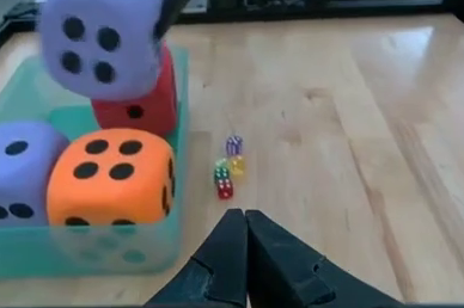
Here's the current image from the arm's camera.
- When the purple die near (4, 176) and the red die near (142, 106) are slid together sideways, which edge of the red die near (142, 106) makes contact, right or left?
- left
- A scanner reads this picture one horizontal line at a time, beginning with the bottom line. Which of the red die near (142, 106) or the orange die near (114, 180) does it reach first?
- the orange die
- A graduated filter darkens the photo progressively toward its top edge. Which of the orange die near (114, 180) or the red die near (142, 106) gets darkened more?
- the red die
- Which direction, left or right, in the camera's frame, would you tell someone to slide the orange die near (114, 180) so it sits level with the gripper side to side?
- right
- If you traced a finger across the picture starting from its right side, would it hit the orange die near (114, 180) after the purple die near (4, 176)?
- no
- Which direction, right or left, would a camera pan that heads away from the red die near (142, 106)?
- right
